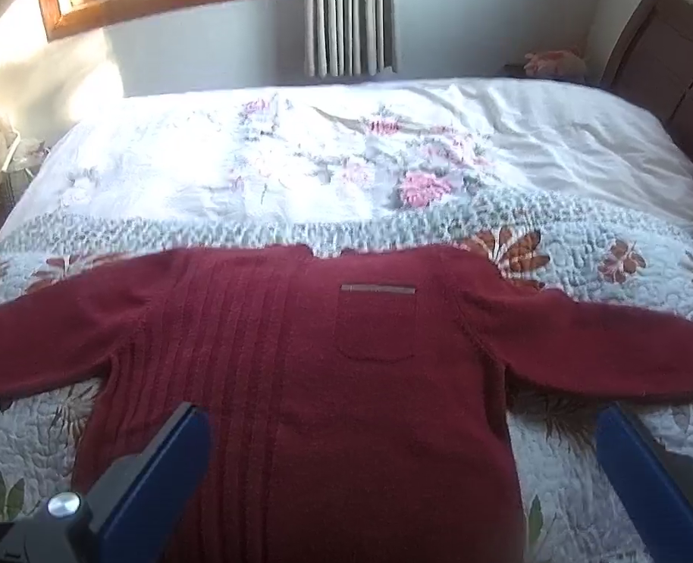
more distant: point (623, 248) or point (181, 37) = point (181, 37)
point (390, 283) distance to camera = 56.5 centimeters
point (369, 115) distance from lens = 126.6 centimeters
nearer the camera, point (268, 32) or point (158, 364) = point (158, 364)
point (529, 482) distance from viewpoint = 45.9 centimeters
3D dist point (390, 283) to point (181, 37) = 197.7 centimeters
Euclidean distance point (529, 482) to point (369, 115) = 107.6 centimeters
